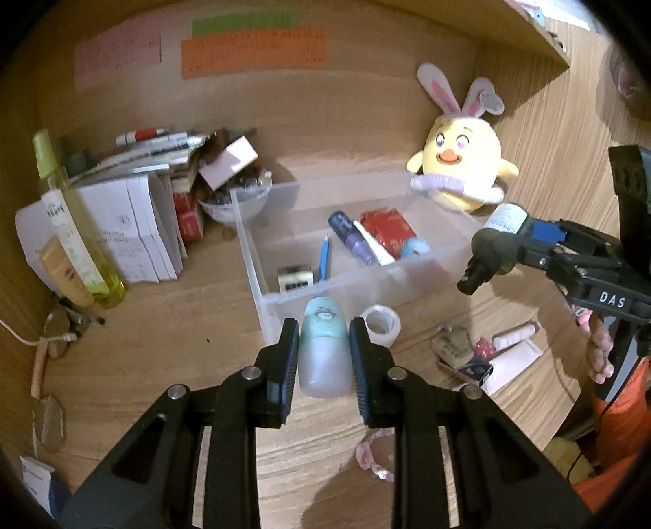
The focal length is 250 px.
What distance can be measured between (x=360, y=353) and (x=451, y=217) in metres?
0.265

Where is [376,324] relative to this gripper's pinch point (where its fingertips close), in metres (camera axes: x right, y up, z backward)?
(0.049, -0.023, -0.099)

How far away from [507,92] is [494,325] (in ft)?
1.374

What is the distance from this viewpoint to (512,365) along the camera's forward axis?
18.8 cm

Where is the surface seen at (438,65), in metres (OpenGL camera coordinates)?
(0.210, 0.367, -0.320)

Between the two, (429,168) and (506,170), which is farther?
(429,168)

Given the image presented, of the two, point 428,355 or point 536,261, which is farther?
point 428,355

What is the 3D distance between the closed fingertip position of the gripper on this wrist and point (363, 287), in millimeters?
72

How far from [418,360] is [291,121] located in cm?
36.1

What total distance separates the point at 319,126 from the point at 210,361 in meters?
0.360

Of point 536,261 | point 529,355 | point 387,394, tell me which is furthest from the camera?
point 529,355

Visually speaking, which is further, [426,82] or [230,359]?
[426,82]

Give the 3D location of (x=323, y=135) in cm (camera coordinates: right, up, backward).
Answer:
(-0.2, 20.8, -37.1)

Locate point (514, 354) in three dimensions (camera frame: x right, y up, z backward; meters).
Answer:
(0.202, -0.097, -0.197)

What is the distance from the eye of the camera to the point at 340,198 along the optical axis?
0.323m

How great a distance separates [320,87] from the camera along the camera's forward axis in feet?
1.024

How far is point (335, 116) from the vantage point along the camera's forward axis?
0.355m

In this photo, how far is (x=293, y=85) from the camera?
0.979ft

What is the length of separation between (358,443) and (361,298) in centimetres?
12.2

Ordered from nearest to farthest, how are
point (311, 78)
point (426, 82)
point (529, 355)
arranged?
point (529, 355) → point (311, 78) → point (426, 82)

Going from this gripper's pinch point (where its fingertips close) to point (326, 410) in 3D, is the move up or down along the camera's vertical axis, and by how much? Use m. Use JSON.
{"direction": "down", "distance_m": 0.083}

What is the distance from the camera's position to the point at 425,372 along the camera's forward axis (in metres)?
0.202

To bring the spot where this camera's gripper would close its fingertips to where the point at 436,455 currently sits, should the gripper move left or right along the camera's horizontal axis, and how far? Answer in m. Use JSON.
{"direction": "right", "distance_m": 0.027}

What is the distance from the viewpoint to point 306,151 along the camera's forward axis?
379mm

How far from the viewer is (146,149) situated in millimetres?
206

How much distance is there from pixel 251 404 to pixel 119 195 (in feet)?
0.748

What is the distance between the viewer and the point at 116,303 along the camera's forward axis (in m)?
0.220
